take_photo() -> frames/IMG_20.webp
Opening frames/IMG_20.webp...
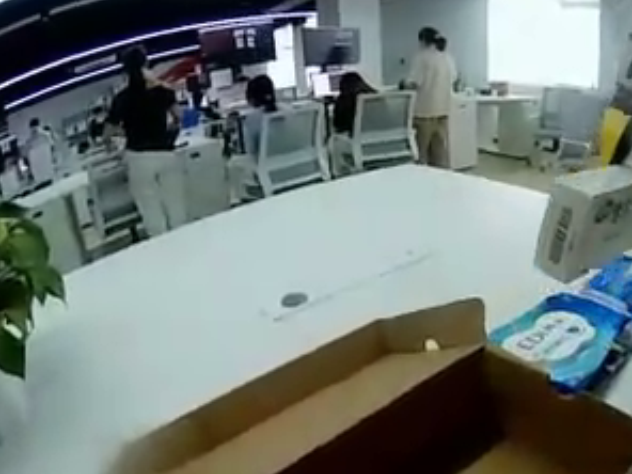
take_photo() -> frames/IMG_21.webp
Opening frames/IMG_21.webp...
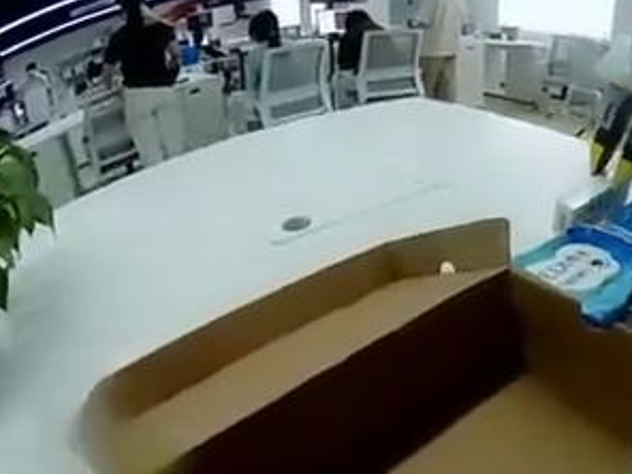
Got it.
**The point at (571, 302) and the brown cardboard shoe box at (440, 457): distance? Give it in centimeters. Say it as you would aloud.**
Fourteen centimetres.

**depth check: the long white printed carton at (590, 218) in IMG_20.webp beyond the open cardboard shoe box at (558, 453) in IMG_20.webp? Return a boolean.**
False

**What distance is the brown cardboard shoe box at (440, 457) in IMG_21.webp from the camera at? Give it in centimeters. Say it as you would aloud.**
Twenty-six centimetres.

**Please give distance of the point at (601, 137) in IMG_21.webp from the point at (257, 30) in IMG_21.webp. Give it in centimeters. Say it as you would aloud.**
Two hundred sixty-three centimetres.

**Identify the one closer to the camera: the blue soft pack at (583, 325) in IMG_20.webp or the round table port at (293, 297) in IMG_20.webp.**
The blue soft pack.

